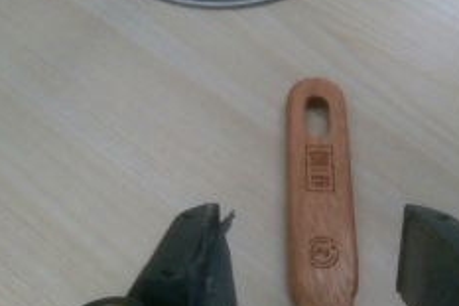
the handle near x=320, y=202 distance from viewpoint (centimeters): 16.2
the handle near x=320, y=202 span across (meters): 0.024
